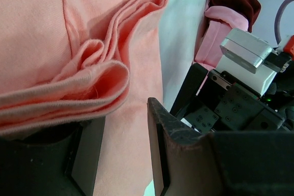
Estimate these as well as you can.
gap fingertips the salmon shirt at x=90, y=77 (mm):
57
